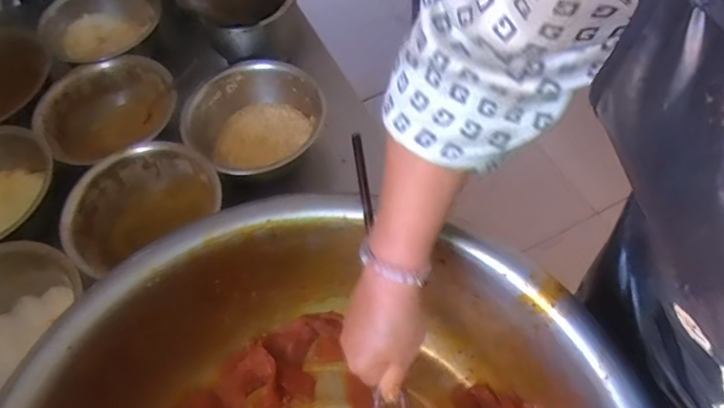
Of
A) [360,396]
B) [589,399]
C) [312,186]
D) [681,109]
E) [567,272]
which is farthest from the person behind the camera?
[567,272]

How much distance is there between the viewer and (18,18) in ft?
3.421

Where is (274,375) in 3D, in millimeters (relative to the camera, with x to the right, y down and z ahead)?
(-97, 190, 658)

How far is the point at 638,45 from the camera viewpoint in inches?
9.44

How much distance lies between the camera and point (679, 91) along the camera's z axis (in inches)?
8.89

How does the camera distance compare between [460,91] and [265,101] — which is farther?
[265,101]

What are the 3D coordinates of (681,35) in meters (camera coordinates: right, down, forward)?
(0.122, -0.065, 0.219)

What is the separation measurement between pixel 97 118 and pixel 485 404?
0.689 meters

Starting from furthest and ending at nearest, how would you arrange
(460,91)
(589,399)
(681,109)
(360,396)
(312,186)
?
(312,186) > (360,396) > (589,399) > (460,91) > (681,109)

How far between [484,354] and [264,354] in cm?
24.4

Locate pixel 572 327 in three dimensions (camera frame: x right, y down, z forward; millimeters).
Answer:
(183, 106, 512)

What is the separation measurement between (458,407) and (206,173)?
414 millimetres

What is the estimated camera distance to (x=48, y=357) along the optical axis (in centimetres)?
52.3

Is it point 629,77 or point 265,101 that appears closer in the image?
point 629,77

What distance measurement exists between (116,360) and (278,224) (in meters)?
0.212

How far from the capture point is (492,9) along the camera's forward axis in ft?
1.111

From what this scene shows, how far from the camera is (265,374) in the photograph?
0.658 m

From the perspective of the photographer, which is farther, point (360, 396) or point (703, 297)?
point (360, 396)

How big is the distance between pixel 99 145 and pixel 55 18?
249 millimetres

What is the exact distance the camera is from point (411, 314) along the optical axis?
1.623 feet

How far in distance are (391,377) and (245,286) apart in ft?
0.679

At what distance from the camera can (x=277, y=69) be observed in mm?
817

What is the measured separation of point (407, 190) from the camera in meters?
0.462
